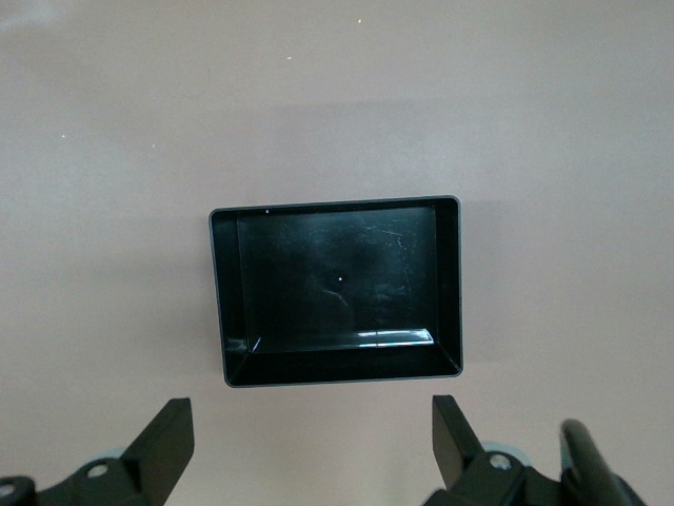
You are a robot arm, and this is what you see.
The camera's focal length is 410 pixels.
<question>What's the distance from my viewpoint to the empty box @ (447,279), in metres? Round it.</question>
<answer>Around 0.58 metres.</answer>
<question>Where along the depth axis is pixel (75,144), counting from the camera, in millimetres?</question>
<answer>Around 609 millimetres.</answer>
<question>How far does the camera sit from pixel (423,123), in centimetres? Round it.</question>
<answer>Around 60 centimetres.</answer>
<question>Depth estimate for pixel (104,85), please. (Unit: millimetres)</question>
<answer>Around 598 millimetres.</answer>
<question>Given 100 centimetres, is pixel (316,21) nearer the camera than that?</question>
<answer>Yes.</answer>
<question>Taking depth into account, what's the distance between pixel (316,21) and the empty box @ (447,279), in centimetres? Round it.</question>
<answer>Around 41 centimetres.</answer>
